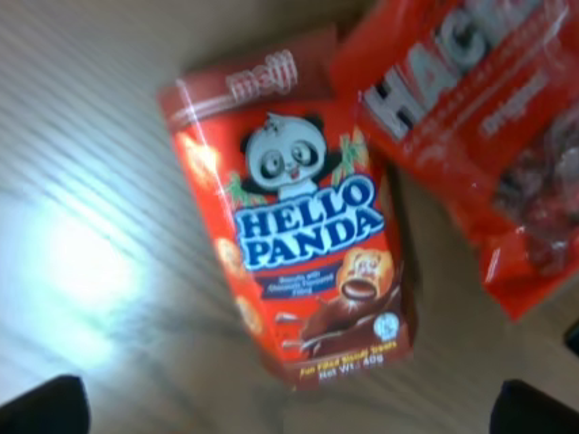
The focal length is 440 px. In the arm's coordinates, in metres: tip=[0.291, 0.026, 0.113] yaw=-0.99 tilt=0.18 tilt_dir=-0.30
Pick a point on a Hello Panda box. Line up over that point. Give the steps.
Hello Panda box: at (285, 175)
Spot straight below the gripper: (255, 257)
Error right in the picture ≈ 0.011 m
Error up in the picture ≈ 0.033 m
Picture right, in the arm's axes = (cos(yaw), sin(yaw)) = (cos(-0.99), sin(-0.99)) = (0.549, -0.836)
Picture up, in the arm's axes = (-sin(yaw), cos(yaw)) = (0.836, 0.549)
Move = error right * picture right + error up * picture up = 0.011 * (0.549, -0.836) + 0.033 * (0.836, 0.549) = (0.034, 0.009) m
Goal = tip + move = (0.291, 0.026) + (0.034, 0.009) = (0.325, 0.035) m
Distance to move = sqrt(0.034^2 + 0.009^2) = 0.035 m
Already lined up (within 0.02 m)? 0.035 >= 0.02, so no
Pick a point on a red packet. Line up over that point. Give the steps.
Red packet: at (483, 79)
Spot straight below the gripper: (255, 257)
Error right in the picture ≈ 0.085 m
Error up in the picture ≈ 0.067 m
Picture right, in the arm's axes = (cos(yaw), sin(yaw)) = (cos(-0.99), sin(-0.99)) = (0.549, -0.836)
Picture up, in the arm's axes = (-sin(yaw), cos(yaw)) = (0.836, 0.549)
Move = error right * picture right + error up * picture up = 0.085 * (0.549, -0.836) + 0.067 * (0.836, 0.549) = (0.103, -0.034) m
Goal = tip + move = (0.291, 0.026) + (0.103, -0.034) = (0.394, -0.008) m
Distance to move = sqrt(0.103^2 + (-0.034)^2) = 0.108 m
Already lined up (within 0.02 m)? 0.108 >= 0.02, so no
